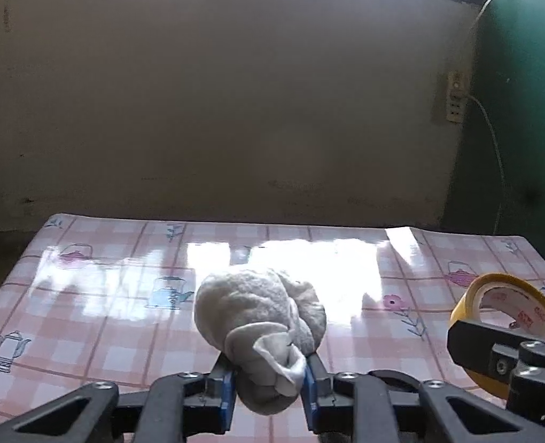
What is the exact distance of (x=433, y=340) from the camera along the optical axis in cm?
44.1

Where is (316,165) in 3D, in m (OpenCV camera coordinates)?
(0.136, -0.173, 1.220)

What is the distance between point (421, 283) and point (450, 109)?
0.763 meters

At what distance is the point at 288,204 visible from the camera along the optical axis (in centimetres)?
127.3

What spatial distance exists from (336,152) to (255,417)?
3.195 feet

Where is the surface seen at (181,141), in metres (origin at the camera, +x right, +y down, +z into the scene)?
(-0.264, -0.238, 1.130)

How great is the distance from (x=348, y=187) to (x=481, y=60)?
2.017ft

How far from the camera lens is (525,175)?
2.939 ft

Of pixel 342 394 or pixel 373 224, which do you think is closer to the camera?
pixel 342 394

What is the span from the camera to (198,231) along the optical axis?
60.9 cm

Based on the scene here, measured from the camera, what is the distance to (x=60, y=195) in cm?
115.0

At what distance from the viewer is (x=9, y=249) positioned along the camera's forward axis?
1.188 m

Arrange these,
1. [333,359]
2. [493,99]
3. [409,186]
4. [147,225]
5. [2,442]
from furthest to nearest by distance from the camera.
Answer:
[409,186] → [493,99] → [147,225] → [333,359] → [2,442]

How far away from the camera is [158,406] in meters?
0.082

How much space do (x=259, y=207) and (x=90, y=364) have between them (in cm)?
92.7

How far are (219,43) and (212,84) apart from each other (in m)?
0.120

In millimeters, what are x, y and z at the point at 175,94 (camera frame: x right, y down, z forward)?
(-270, -363, 1061)

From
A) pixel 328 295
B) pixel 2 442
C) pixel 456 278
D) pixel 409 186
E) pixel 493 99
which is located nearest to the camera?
pixel 2 442

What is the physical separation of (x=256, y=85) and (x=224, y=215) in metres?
0.424

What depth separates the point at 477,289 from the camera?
0.156 m

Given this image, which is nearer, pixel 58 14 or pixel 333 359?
pixel 333 359

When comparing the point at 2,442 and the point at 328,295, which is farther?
the point at 328,295

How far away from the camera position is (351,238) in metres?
0.619
